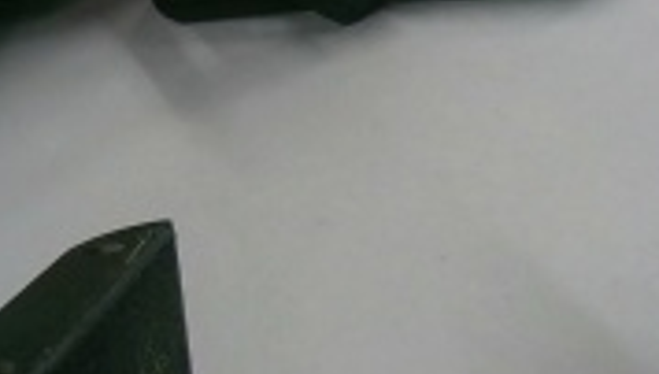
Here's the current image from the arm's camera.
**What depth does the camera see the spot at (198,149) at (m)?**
0.254 m

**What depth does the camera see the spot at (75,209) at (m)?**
0.258 m

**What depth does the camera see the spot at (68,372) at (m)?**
0.075 m

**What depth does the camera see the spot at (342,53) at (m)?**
0.257 m

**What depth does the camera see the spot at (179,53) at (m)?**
0.293 m

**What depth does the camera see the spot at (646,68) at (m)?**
0.204 m

